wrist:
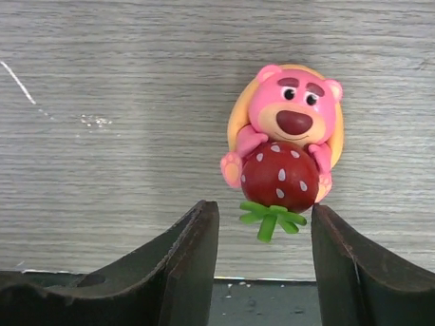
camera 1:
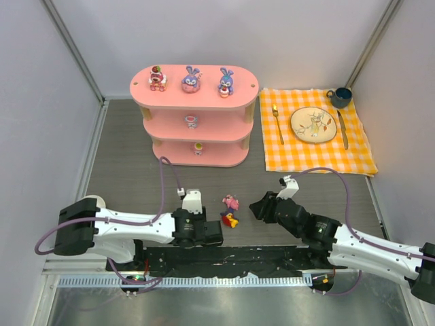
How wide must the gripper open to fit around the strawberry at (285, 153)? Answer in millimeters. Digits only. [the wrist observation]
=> 28
